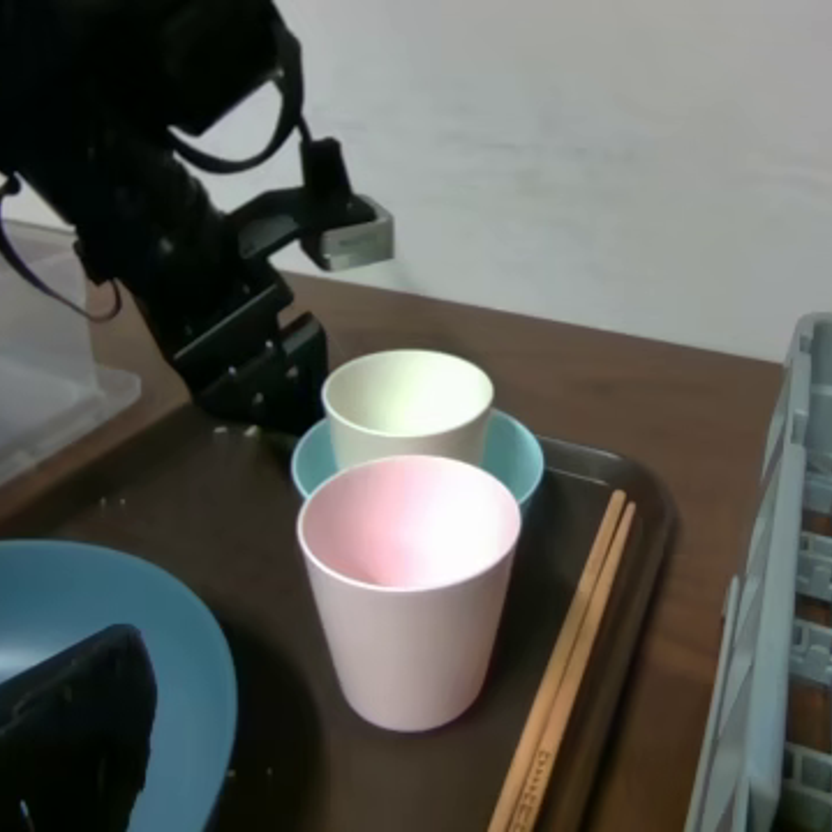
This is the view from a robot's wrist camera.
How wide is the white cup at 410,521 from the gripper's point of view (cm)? 6.4 cm
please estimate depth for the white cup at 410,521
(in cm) 29.3 cm
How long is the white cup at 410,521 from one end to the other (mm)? 99 mm
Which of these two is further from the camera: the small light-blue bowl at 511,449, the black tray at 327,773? the small light-blue bowl
